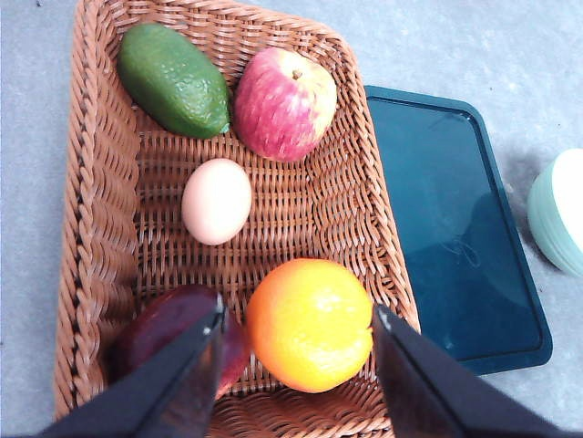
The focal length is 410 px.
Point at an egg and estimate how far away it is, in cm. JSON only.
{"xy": [217, 191], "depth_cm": 25.6}
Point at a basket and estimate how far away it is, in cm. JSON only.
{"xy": [322, 207], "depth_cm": 31.8}
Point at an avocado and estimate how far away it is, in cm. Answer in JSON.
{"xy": [167, 75], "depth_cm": 26.0}
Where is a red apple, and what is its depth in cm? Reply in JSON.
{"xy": [284, 109], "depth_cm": 26.9}
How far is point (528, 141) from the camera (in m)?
0.49
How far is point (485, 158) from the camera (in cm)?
44.0
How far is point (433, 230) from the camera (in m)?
0.38
